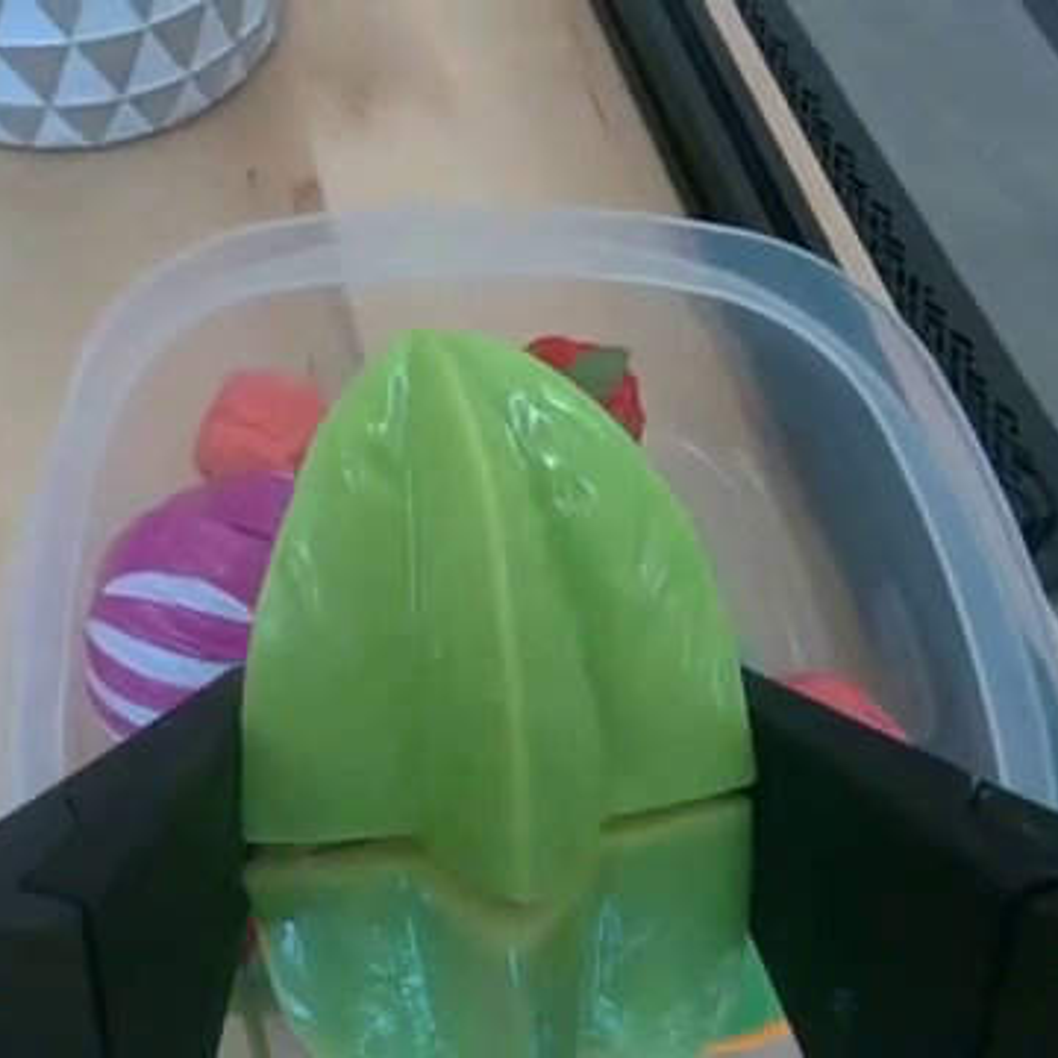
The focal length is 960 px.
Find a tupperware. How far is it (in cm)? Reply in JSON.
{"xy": [821, 468], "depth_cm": 20.1}
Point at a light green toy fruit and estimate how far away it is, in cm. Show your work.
Position in the image: (495, 709)
Endpoints: (245, 695), (739, 695)
Span in the image = 739 - 245 = 494 px
True span ≈ 4.6 cm
Distance = focal length * true span / span in the image = 960 * 4.6 / 494 = 8.9 cm
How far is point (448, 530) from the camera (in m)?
0.086
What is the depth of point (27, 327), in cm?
22.5
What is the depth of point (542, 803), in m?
0.084
